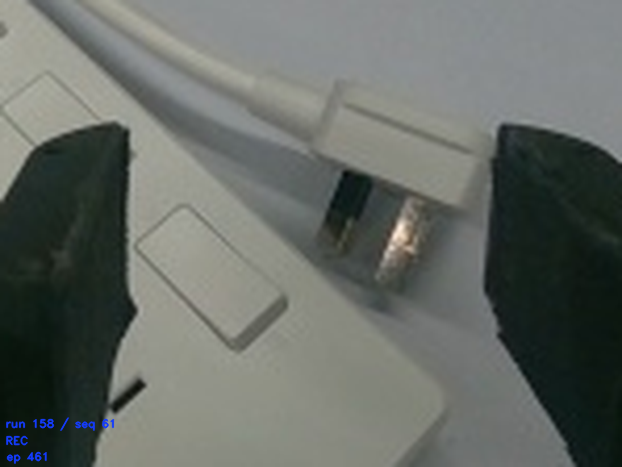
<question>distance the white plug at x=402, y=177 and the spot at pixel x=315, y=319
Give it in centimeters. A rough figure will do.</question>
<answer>3 centimetres</answer>
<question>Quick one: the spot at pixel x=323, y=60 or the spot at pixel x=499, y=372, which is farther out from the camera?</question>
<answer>the spot at pixel x=323, y=60</answer>
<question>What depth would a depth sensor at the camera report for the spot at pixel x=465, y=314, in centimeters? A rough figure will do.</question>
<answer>20 centimetres</answer>
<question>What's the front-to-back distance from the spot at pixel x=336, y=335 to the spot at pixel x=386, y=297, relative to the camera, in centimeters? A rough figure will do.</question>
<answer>3 centimetres</answer>
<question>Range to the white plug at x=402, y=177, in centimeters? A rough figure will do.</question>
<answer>18 centimetres</answer>
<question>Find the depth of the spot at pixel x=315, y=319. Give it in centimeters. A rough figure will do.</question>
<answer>17 centimetres</answer>
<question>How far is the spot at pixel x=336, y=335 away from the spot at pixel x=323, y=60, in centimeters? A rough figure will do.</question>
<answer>8 centimetres</answer>
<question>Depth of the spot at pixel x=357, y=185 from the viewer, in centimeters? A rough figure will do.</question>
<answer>19 centimetres</answer>
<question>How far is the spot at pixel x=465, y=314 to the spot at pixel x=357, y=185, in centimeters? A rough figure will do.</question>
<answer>4 centimetres</answer>
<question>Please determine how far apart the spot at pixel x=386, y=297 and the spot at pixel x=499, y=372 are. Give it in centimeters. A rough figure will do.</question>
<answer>3 centimetres</answer>
